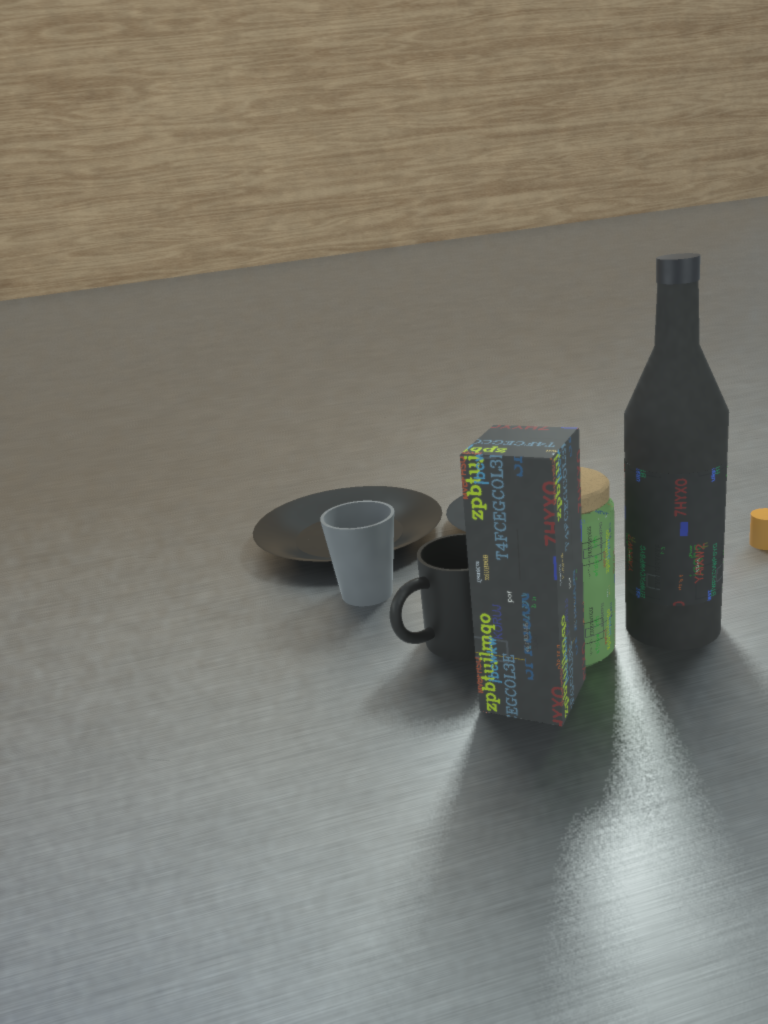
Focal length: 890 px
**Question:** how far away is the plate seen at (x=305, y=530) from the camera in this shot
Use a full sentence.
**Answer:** The plate seen at (x=305, y=530) sits 101.5 centimetres from the camera.

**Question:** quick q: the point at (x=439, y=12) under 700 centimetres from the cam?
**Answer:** yes

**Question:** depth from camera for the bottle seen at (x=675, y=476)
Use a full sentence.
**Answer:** The estimated depth of the bottle seen at (x=675, y=476) from the camera is 65.7 centimetres.

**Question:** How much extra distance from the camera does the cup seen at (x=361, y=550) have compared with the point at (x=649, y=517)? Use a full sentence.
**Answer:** The extra depth of the cup seen at (x=361, y=550) over the point at (x=649, y=517) is 12.8 centimetres.

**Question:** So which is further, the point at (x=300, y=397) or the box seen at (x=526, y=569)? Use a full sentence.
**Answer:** Of the point at (x=300, y=397) and the box seen at (x=526, y=569), the more remote from the camera is the point at (x=300, y=397).

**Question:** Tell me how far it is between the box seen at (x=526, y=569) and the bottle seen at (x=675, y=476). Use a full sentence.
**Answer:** The distance from the box seen at (x=526, y=569) to the bottle seen at (x=675, y=476) is 14.8 centimetres.

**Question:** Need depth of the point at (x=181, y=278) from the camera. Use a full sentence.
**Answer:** The camera sees the point at (x=181, y=278) at a depth of 372.3 centimetres.

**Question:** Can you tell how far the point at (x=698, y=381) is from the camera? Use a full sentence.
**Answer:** The camera sees the point at (x=698, y=381) at a depth of 64.3 centimetres.

